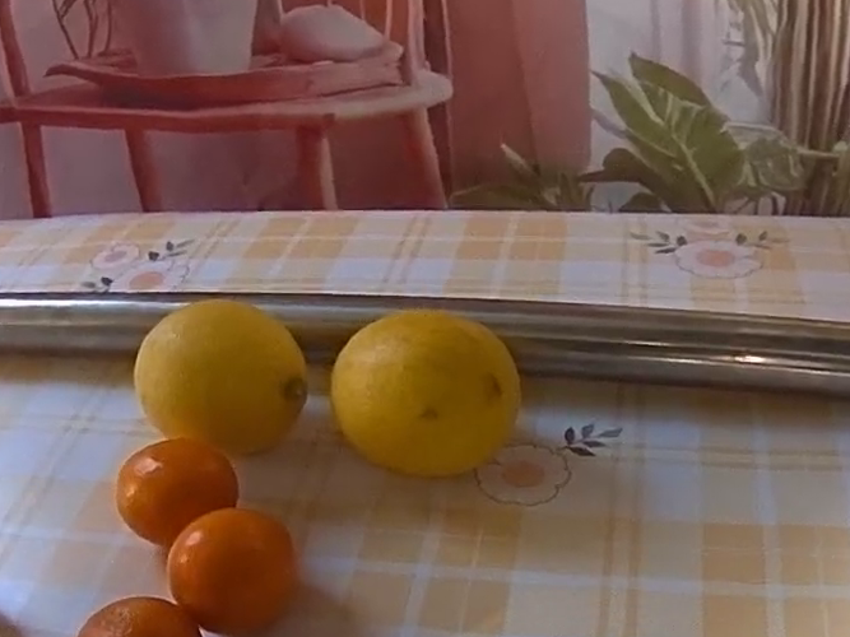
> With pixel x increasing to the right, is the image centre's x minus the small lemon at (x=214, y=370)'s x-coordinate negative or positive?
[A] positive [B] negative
[A]
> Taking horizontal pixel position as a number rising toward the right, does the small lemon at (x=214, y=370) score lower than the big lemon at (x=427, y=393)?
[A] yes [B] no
[A]
